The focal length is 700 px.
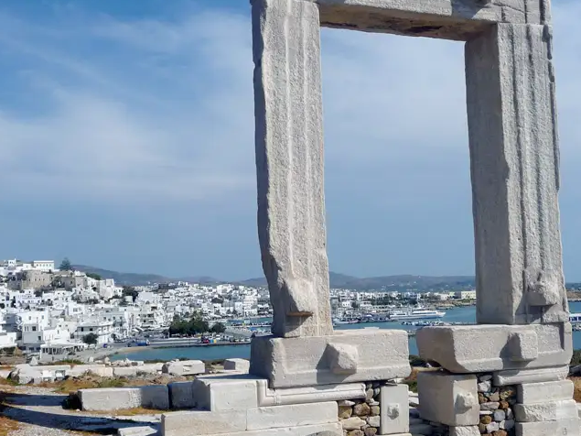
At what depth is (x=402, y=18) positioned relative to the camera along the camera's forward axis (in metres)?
9.81

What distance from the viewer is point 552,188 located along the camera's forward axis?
9.86 metres

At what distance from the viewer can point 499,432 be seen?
30.1 feet

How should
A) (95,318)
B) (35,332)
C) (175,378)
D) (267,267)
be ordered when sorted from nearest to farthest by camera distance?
(267,267) → (175,378) → (35,332) → (95,318)

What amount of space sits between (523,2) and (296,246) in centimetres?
501

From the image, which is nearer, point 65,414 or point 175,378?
point 65,414

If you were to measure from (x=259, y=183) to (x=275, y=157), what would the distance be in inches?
16.1

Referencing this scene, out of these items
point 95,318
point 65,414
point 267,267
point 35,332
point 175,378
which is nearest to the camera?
point 267,267

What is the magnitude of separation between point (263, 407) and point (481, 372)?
9.74 ft

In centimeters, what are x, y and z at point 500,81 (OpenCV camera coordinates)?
(294, -191, 988)

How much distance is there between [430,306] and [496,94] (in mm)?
58850

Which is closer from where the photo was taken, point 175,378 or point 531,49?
point 531,49

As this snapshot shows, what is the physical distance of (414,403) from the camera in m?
10.8

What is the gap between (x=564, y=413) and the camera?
937 cm

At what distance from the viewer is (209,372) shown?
18.4 meters

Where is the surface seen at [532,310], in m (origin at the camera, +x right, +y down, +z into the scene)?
(3.33, 1.26, 9.60)

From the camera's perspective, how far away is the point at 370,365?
8797mm

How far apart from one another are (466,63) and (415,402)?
5242mm

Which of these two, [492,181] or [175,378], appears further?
[175,378]

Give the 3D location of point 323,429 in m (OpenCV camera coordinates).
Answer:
(0.40, 2.58, 8.54)

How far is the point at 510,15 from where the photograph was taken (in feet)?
33.1

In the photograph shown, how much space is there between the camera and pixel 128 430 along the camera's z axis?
8932 millimetres

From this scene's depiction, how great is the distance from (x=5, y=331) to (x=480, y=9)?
48.0 metres
